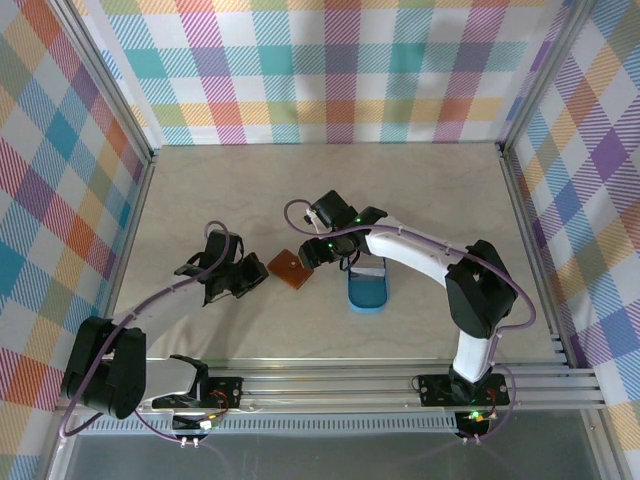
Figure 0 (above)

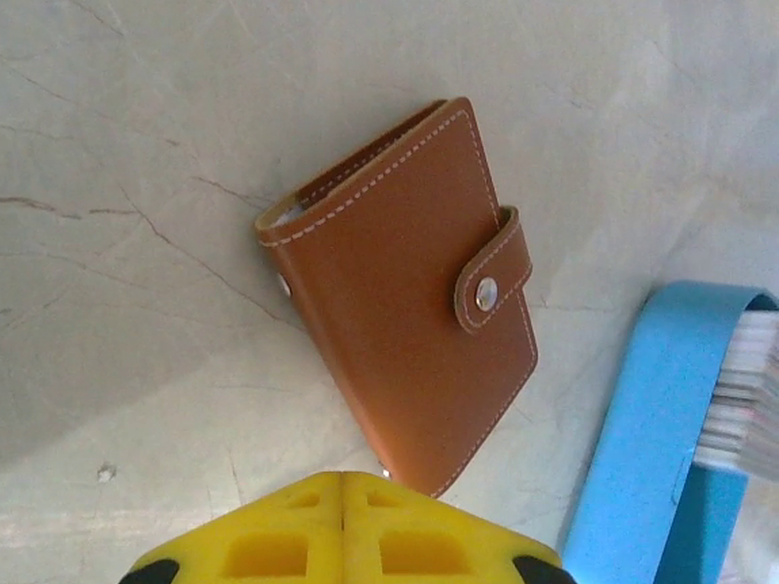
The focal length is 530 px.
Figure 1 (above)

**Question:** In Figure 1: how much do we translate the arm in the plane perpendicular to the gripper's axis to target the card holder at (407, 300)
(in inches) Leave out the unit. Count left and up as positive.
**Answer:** -0.7, +0.3

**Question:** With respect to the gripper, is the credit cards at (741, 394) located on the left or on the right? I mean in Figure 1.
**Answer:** right

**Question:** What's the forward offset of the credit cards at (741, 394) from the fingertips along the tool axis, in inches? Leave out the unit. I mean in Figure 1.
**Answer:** 4.6

